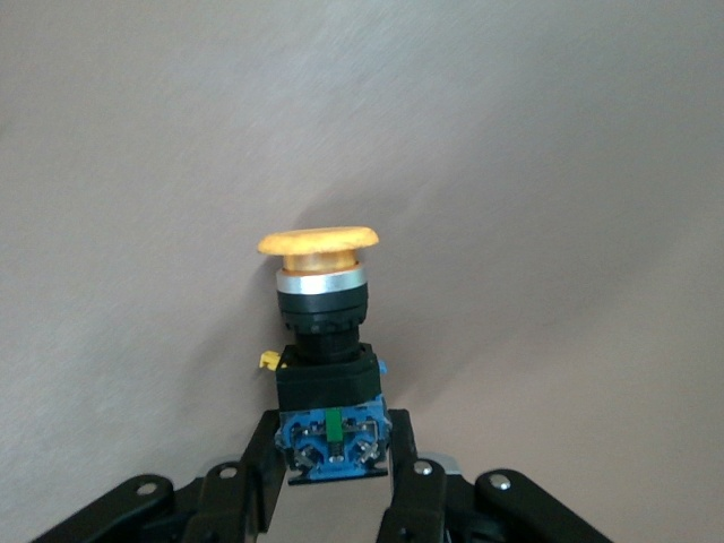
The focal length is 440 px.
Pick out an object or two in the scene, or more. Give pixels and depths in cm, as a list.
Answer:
- yellow-capped button (326,352): 12.9 cm
- brown counter (543,170): 18.0 cm

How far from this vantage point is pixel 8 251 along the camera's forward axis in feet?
0.50

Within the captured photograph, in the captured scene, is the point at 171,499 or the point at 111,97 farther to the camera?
the point at 111,97

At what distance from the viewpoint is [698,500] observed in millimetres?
206

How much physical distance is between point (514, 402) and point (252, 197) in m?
0.14

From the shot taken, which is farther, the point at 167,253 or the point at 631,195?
the point at 631,195

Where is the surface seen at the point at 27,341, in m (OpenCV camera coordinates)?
(-0.121, 0.024, 0.156)

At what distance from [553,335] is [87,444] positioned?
7.48 inches

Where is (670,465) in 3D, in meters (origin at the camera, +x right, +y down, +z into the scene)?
(0.142, 0.089, 0.202)

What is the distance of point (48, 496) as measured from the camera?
16.2cm

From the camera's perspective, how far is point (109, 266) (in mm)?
158

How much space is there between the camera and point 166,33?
154mm

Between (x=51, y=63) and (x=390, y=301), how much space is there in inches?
5.79

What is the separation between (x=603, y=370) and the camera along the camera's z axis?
192 millimetres

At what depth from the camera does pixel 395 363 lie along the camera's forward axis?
17.7 centimetres

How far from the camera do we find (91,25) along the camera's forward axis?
0.15 m

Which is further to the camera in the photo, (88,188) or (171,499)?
(88,188)

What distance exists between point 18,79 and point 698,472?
1.061 ft
